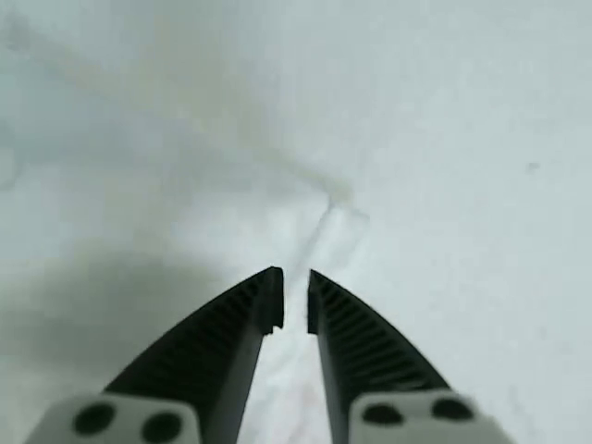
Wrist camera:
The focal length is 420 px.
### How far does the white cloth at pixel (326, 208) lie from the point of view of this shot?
approximately 18.9 centimetres

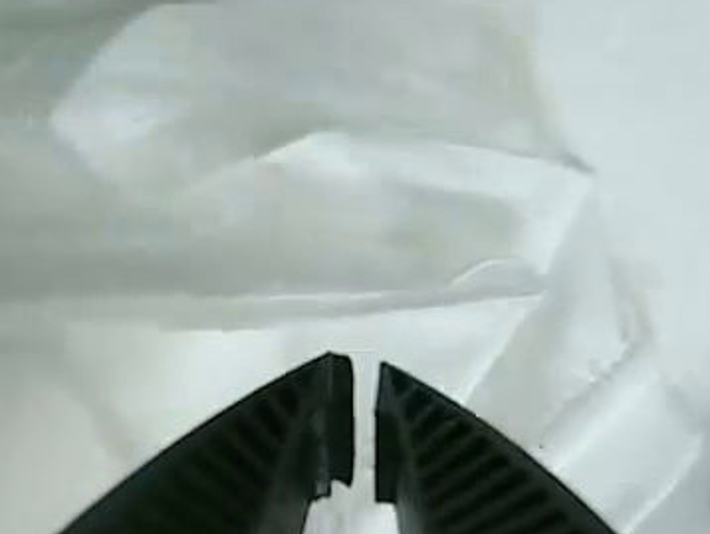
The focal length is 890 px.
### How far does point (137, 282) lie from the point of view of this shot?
approximately 19.4 centimetres

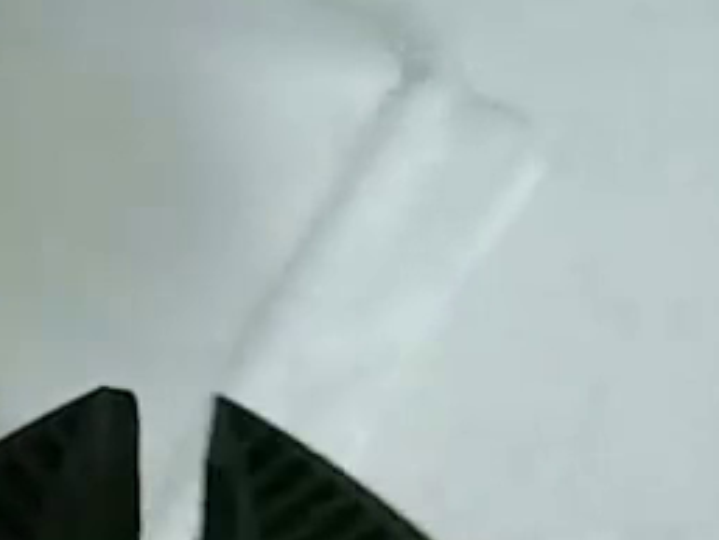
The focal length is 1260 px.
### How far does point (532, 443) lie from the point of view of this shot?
approximately 19.1 centimetres

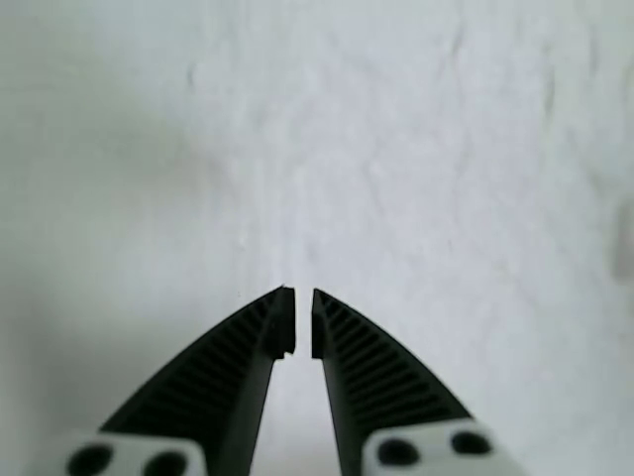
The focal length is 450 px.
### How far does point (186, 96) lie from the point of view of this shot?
approximately 17.9 centimetres

